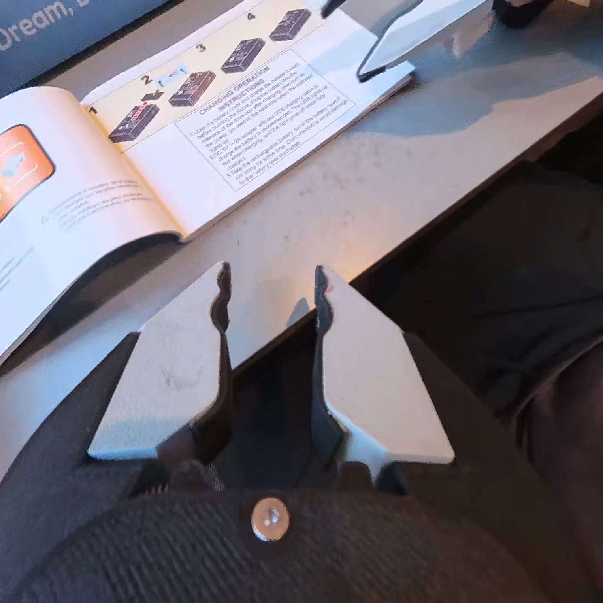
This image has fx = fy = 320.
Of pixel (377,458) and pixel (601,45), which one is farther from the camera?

Farther: pixel (601,45)

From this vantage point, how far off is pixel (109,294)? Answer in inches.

It's roughly 6.9 inches from the lens.

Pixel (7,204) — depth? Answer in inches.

I'd estimate 6.1 inches.

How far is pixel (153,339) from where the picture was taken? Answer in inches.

3.4 inches, roughly.

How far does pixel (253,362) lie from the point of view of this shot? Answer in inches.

Roughly 7.8 inches.

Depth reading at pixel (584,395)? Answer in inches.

Its depth is about 8.6 inches.

